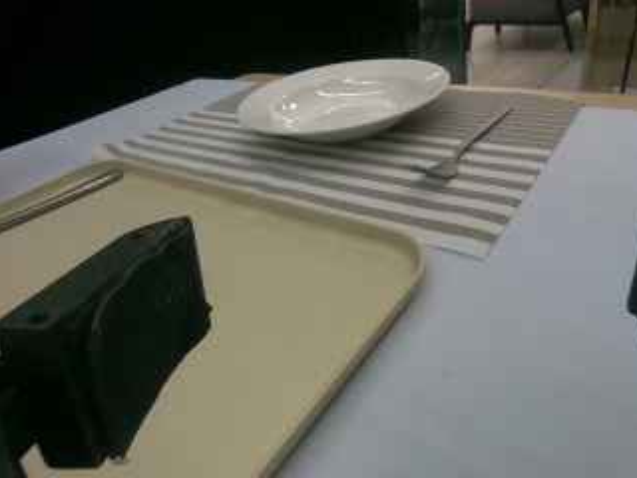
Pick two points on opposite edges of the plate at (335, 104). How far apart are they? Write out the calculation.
Physical span ~ 19.6 cm
Opposite edges: (240, 117), (445, 88)
Apparent span = sqrt((445 - 240)**2 + (117 - 88)**2) = 207 px
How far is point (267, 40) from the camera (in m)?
1.100
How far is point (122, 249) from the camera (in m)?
0.072
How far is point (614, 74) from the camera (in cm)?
135.5
